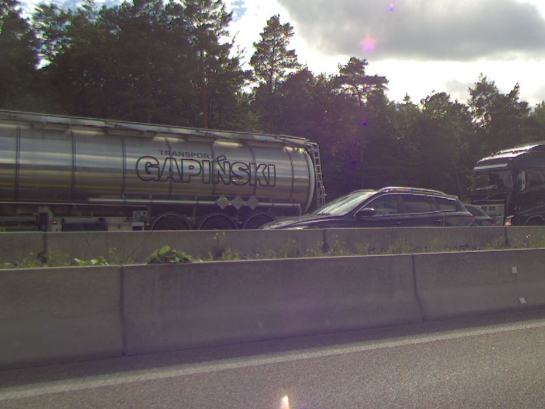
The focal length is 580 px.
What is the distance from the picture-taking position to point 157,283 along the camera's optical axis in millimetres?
5924

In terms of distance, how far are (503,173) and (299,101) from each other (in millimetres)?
31273

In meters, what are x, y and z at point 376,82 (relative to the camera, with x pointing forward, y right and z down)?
(54.17, 10.01, -11.22)

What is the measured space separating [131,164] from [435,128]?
158 ft

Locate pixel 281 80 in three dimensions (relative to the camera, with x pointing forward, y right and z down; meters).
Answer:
(51.26, 0.91, -10.59)

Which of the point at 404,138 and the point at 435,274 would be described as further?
the point at 404,138

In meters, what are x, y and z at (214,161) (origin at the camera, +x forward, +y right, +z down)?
(17.01, -1.62, -1.21)

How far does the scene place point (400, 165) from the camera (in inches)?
2262

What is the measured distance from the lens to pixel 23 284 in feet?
17.8

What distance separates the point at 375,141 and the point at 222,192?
4175cm

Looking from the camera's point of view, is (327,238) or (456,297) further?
(327,238)

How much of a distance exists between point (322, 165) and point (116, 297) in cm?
1327

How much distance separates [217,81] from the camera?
49451 millimetres

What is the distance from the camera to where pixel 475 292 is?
24.3 feet

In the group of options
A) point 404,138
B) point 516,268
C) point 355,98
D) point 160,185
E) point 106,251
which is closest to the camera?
point 106,251

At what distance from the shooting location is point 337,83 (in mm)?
54550

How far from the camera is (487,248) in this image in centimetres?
771

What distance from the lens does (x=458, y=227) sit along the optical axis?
9093mm

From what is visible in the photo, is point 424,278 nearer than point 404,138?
Yes

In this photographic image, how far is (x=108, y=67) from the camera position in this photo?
43.7 meters

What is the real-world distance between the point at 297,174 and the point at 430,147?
42.6 metres

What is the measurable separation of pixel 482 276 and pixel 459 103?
71.5 m

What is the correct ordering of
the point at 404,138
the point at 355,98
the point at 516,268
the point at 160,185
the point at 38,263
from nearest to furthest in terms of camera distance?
the point at 38,263
the point at 516,268
the point at 160,185
the point at 355,98
the point at 404,138
